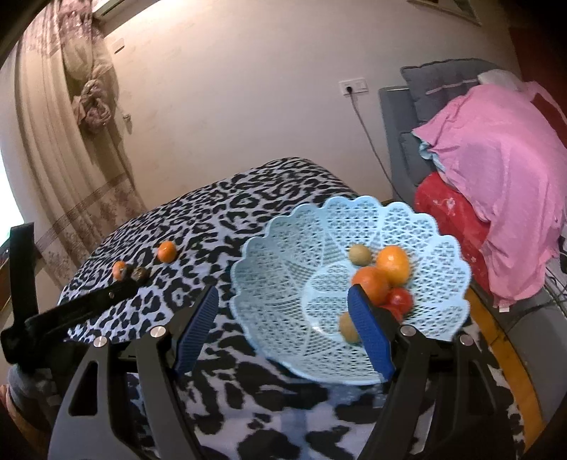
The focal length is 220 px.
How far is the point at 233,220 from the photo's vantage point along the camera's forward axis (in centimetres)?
40.9

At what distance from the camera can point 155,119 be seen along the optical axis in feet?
3.435

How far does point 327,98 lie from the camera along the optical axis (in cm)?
109.6

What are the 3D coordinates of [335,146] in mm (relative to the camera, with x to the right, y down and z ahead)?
(339, -528, 1239)

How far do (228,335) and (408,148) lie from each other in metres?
1.308

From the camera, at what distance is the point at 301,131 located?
46.64 inches

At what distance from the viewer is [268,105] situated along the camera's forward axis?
1097 millimetres

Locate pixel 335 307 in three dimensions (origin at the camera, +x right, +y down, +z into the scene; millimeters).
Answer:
(54, 75, 203)

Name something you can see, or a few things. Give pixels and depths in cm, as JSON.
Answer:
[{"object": "pale blue lattice basket", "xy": [284, 248], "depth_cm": 25.4}, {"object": "black-and-white leopard-print cloth", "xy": [227, 219], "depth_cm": 41.3}]

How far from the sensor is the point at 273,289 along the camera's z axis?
22.1 cm

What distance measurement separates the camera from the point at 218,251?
342 mm

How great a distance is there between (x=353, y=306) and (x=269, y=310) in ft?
0.345

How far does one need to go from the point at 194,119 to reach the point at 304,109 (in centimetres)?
65.2

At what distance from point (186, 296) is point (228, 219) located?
0.179 m

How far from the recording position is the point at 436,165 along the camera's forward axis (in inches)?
35.62

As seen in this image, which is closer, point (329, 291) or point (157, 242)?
point (329, 291)

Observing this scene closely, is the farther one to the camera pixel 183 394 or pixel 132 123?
pixel 132 123

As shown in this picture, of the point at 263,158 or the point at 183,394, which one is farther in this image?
the point at 263,158
